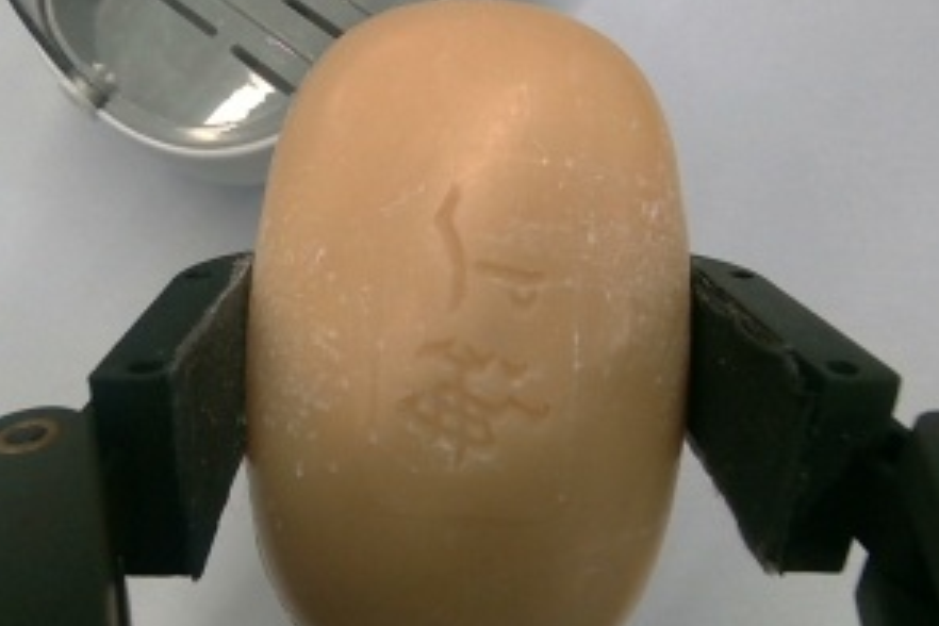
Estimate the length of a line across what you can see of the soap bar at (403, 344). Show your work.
True span ≈ 5.4 cm
Edges: (250, 344), (688, 344)
Apparent span = 688 - 250 = 438 px
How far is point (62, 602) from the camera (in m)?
0.05
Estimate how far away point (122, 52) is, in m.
0.14
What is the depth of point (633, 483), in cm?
8.0
